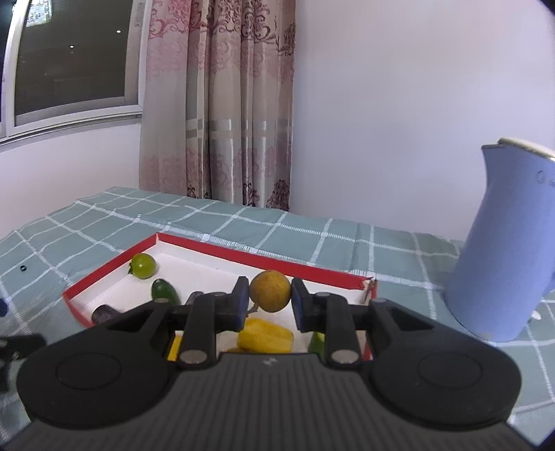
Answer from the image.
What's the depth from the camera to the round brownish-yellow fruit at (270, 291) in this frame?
0.126 metres
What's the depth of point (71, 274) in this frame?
0.302 metres
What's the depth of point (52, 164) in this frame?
0.685 metres
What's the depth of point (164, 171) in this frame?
0.797 metres
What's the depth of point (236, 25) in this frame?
0.710 metres
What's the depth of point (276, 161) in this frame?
1.200 metres
